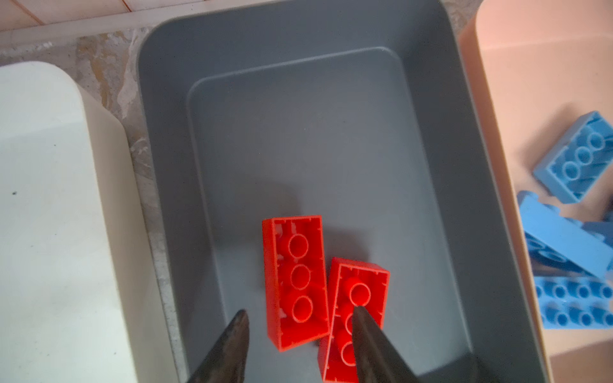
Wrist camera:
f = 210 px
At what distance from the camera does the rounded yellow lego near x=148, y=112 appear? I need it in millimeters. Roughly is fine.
I can't answer that: there isn't a rounded yellow lego in the photo.
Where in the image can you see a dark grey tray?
x=298, y=132
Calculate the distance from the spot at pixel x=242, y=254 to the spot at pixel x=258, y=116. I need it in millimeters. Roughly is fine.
94mm
